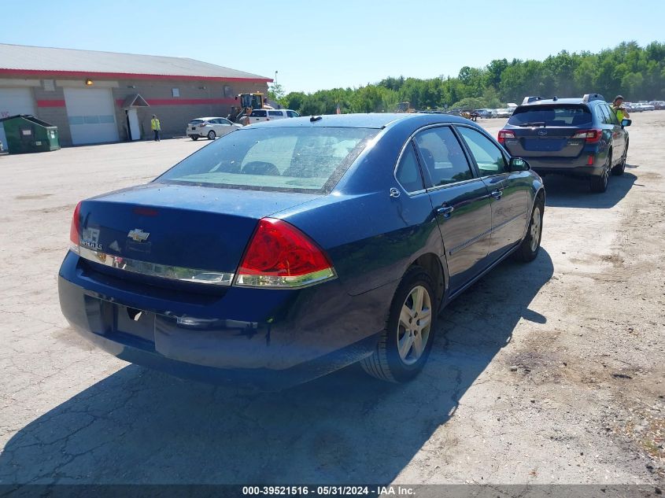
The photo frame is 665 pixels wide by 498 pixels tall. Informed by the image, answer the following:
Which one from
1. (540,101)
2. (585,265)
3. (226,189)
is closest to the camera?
(226,189)

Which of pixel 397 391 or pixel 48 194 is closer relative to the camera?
pixel 397 391

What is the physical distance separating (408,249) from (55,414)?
7.48 feet

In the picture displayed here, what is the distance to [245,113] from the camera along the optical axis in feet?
142

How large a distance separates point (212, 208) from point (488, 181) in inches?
102

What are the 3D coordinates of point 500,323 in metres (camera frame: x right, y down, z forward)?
(1.37, 0.61, 4.25)

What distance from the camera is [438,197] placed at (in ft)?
11.6

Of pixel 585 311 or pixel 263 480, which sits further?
pixel 585 311

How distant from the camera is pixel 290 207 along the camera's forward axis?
8.58ft

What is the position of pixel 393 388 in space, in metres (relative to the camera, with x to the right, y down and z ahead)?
(0.39, 0.88, 3.30)

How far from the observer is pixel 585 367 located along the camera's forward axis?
3523 millimetres

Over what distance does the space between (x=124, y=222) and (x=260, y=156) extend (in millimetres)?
1086

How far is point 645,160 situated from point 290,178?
15.0 meters

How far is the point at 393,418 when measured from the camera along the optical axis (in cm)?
298

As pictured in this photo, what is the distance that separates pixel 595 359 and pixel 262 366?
2.49 metres

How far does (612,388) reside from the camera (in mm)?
3250

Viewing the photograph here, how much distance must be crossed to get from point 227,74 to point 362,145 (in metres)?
49.3

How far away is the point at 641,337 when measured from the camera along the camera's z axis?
395 centimetres

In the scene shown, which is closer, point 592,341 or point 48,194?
point 592,341

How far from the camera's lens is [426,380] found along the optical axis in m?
3.39

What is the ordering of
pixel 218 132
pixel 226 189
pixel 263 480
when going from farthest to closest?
pixel 218 132, pixel 226 189, pixel 263 480

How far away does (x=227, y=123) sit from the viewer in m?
36.4

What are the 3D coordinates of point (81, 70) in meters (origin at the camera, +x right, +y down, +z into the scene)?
(-17.14, -12.20, 35.75)
